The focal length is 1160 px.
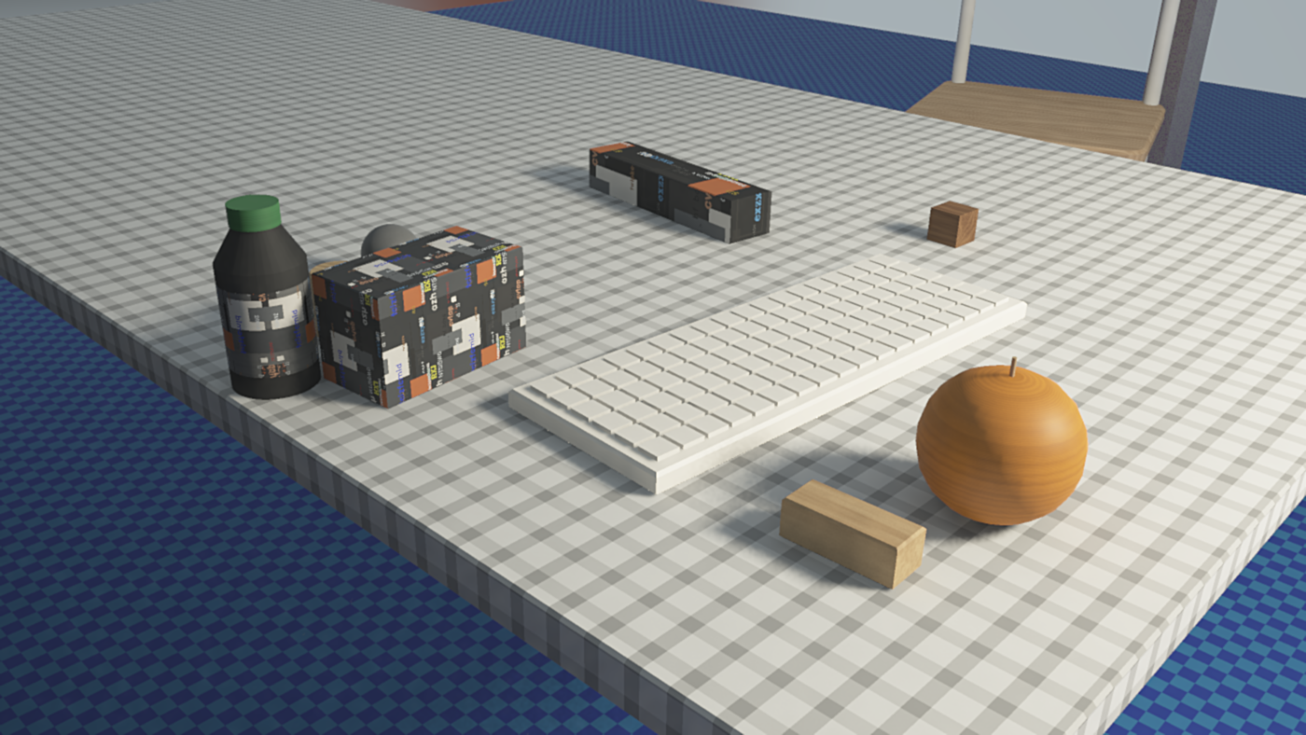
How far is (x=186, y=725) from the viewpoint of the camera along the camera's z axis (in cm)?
136.2

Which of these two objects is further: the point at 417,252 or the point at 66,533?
the point at 66,533

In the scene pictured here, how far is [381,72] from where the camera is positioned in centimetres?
153.4

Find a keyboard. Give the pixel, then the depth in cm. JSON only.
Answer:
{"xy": [759, 368], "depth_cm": 71.6}

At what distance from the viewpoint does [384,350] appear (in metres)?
0.678

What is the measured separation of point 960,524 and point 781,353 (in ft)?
0.602

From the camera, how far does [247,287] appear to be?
26.41 inches

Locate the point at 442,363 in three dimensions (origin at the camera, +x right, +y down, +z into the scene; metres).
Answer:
(-0.130, -0.003, 0.718)

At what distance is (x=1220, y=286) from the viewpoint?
0.895 meters

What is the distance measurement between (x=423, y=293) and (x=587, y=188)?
0.428 metres

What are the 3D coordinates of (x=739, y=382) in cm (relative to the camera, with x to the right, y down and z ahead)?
(5.2, 0.9, 69.6)

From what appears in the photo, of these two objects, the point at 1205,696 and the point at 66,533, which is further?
the point at 66,533

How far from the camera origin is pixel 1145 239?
991 millimetres

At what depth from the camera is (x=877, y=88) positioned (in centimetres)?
445.7

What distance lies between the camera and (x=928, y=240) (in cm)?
97.9

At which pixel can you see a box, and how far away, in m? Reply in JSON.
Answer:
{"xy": [681, 191], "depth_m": 0.991}

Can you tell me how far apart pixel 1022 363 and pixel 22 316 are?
88.73 inches

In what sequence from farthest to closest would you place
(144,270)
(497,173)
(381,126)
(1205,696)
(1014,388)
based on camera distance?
(1205,696) > (381,126) > (497,173) > (144,270) > (1014,388)

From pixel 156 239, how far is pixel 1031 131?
5.234 ft
